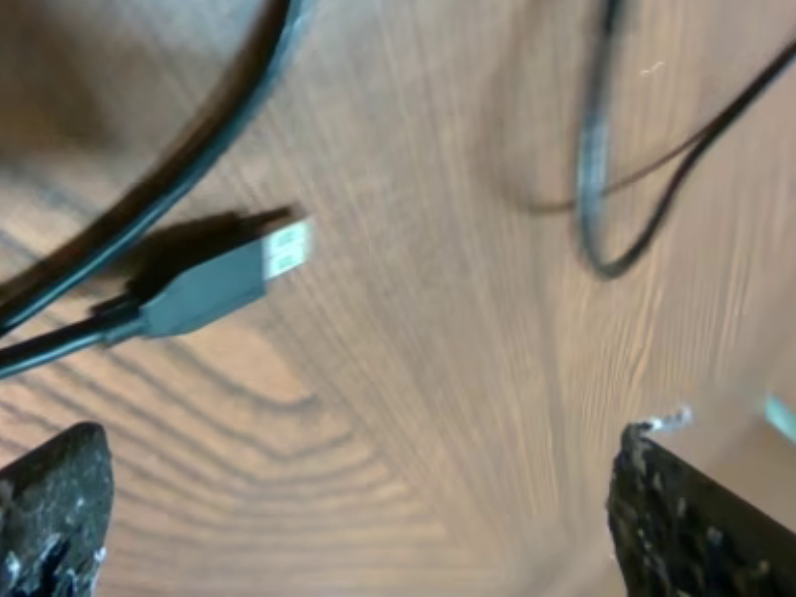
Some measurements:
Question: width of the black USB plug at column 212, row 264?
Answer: 1.9 centimetres

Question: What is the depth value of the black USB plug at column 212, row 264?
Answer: 12.8 centimetres

